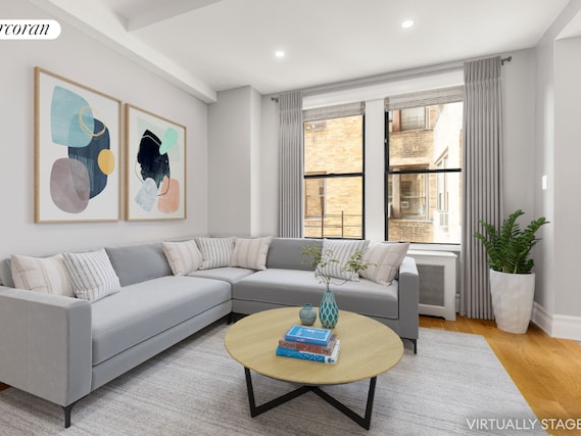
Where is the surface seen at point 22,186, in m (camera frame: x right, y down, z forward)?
(-1.90, -0.22, 2.06)

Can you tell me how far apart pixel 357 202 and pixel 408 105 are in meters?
1.27

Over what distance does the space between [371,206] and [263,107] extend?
1.99 metres

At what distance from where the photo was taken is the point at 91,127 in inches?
98.9

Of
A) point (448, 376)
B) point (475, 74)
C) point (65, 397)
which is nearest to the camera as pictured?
point (65, 397)

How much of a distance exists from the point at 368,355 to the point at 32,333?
1.73 meters

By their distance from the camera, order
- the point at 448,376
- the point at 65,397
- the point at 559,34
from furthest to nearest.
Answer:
the point at 559,34
the point at 448,376
the point at 65,397

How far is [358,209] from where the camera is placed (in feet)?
12.9

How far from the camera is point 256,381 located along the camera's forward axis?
1.92m

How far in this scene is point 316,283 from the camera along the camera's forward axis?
2756 mm

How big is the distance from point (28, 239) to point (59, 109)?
1014 mm

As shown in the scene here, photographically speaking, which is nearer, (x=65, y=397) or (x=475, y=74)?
(x=65, y=397)

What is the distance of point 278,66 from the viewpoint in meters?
3.37

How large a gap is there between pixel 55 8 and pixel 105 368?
100.0 inches

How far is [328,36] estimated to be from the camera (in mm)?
2795

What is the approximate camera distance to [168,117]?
3448 millimetres

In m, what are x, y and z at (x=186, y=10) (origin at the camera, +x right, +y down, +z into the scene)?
(-0.84, -1.67, 2.40)

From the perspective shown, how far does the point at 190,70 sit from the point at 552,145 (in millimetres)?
3669

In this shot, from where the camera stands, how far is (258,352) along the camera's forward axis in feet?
5.08

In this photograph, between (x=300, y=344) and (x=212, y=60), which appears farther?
(x=212, y=60)

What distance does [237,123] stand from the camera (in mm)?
3966

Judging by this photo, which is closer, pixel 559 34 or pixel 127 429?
pixel 127 429

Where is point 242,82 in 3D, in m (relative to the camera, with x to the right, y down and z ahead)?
(-0.60, -1.70, 3.76)
